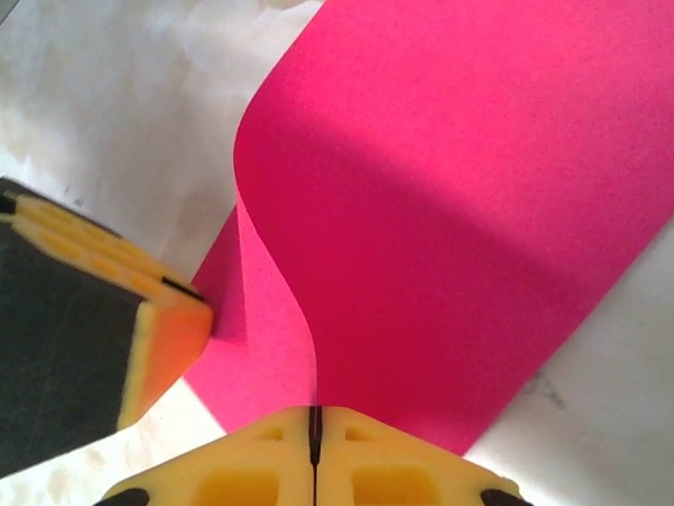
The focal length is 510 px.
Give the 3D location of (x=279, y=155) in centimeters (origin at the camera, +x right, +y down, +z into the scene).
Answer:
(-1.7, -2.9, 15.1)

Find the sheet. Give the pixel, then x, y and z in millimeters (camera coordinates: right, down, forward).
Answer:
(484, 183), at (35, -16, 122)

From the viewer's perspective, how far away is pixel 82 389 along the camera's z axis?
118 millimetres

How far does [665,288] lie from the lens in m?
0.105

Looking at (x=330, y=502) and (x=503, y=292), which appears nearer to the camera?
(x=330, y=502)

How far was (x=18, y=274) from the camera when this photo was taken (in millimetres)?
102

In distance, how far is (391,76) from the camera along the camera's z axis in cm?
13.4

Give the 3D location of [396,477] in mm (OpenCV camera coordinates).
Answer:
(8, 31, 72)

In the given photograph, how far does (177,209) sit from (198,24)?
6.4 centimetres

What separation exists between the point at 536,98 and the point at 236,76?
3.65 inches

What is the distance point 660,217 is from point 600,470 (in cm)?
5.4

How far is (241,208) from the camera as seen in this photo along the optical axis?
0.156 metres

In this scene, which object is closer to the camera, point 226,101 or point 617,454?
point 617,454

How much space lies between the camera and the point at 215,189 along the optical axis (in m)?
0.166

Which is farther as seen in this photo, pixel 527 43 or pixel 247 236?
pixel 247 236

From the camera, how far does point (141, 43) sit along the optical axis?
7.34 inches

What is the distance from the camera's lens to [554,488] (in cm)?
11.4

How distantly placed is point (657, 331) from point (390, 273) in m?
0.059
